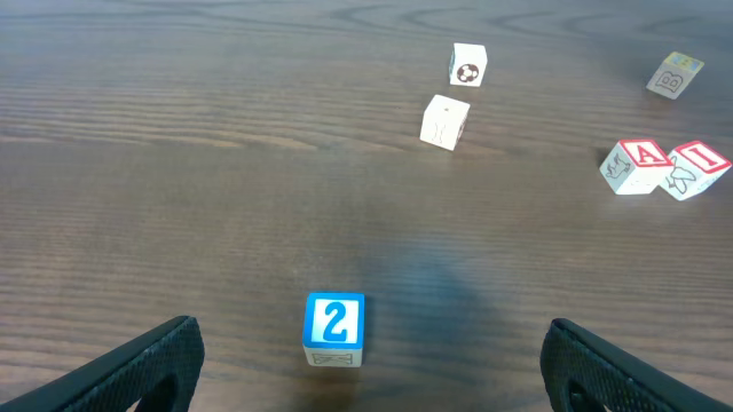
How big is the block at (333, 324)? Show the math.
Real span ≈ 3.8 cm
Opposite edges: (331, 365), (335, 292)
Span in pixels = sqrt((335 - 331)^2 + (365 - 292)^2) = 73 px
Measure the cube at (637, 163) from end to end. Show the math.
Real span ≈ 4.4 cm
Opposite edges: (613, 188), (656, 145)
Span in pixels = sqrt((656 - 613)^2 + (188 - 145)^2) = 61 px
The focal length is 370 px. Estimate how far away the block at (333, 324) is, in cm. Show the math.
Depth = focal length * real span / span in pixels = 370 * 3.8 / 73 = 19.3 cm
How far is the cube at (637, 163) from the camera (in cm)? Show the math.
Depth = focal length * real span / span in pixels = 370 * 4.4 / 61 = 26.7 cm
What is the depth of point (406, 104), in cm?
35.2
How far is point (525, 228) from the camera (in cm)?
26.5
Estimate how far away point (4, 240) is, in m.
0.245
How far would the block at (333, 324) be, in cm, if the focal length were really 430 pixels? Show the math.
Depth = focal length * real span / span in pixels = 430 * 3.8 / 73 = 22.4 cm
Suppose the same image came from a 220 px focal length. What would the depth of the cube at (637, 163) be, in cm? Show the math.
Depth = focal length * real span / span in pixels = 220 * 4.4 / 61 = 15.9 cm
